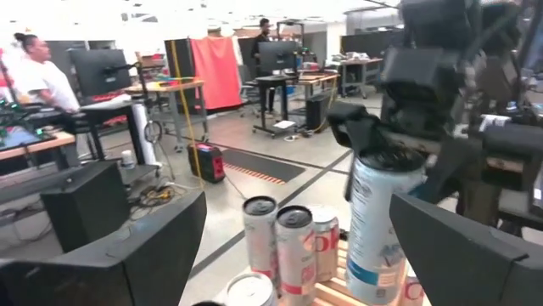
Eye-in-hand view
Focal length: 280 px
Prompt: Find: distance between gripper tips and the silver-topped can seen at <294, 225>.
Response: The distance separating the silver-topped can seen at <294, 225> from the fingertips is 282 millimeters.

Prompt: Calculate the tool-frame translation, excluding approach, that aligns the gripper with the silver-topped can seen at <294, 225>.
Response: Aligning the claw with the silver-topped can seen at <294, 225> in the end effector's frame takes 18 millimeters right and 165 millimeters down.

